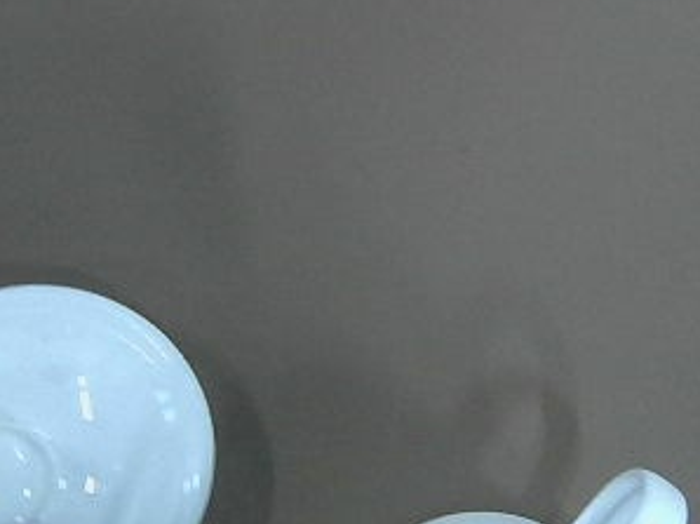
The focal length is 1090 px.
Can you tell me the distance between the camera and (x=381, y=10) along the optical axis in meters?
0.356

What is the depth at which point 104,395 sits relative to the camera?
1.141 feet

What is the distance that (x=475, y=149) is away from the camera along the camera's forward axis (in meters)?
0.354

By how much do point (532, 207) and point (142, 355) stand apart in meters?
0.131

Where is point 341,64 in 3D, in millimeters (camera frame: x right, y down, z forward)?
(-3, -64, 357)

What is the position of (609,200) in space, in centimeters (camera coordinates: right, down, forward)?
(8.5, -2.0, 35.2)

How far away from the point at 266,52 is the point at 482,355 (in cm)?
12.1

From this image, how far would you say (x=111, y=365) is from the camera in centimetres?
34.9

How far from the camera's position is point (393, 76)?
1.167ft

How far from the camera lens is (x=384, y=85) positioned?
356 mm

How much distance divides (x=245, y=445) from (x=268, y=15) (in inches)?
5.47

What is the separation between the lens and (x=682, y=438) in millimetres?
351

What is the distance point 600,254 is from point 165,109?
0.148 meters

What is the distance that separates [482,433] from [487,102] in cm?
10.8

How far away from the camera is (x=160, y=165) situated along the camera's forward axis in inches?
14.20

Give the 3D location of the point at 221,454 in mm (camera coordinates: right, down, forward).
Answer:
(-40, 62, 361)

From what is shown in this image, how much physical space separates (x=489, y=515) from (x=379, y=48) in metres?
0.155

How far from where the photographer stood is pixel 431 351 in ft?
1.167
